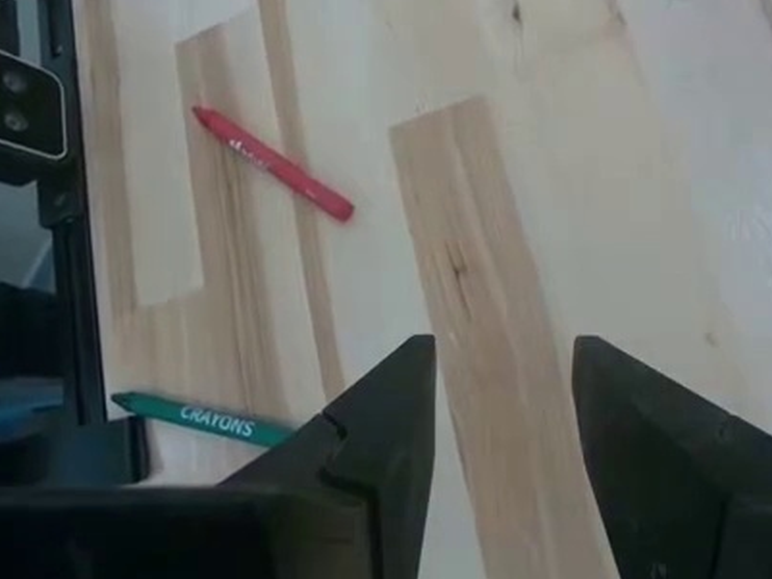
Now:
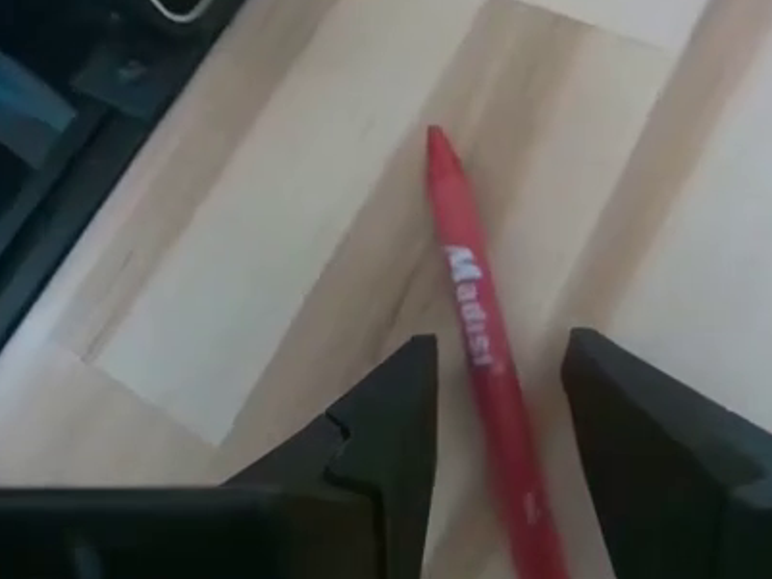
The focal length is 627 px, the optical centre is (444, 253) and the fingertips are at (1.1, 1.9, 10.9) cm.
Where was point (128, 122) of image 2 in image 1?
[76, 219]
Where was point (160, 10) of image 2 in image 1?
[51, 158]
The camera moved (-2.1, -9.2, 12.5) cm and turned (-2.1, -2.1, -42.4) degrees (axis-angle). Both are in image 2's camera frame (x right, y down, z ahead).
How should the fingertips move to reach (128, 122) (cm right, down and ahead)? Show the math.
Same point in image 1: (76, 219)
Lens distortion: small
Corrected for the turn = (76, 219) rotated by (2.1, 2.1, 42.4) degrees = (226, -31)
Disparity in y = -31 - 122 = -153 px
Pixels from centre = -31 - 253 = -284 px
Depth = (focal length · move down - pixels from centre · move ahead) / disparity = (627 · (-9.2) - (-284) · 12.5) / (-153) = (-5768.4 - (-3550)) / (-153) = -2218.4 / (-153) = 14.5 cm
Right of the camera = (x - centre x) · depth / focal length = (128 - 444) · 14.5 / 627 = -7.3 cm
Down from the camera = (y - centre y) · depth / focal length = (122 - 253) · 14.5 / 627 = -3.0 cm
From the fingertips = (right, down, depth) - fingertips = (-7.3, -3.0, 14.5) - (1.1, 1.9, 10.9) = (-8.4, -4.9, 3.6) cm
Between the fingers? no
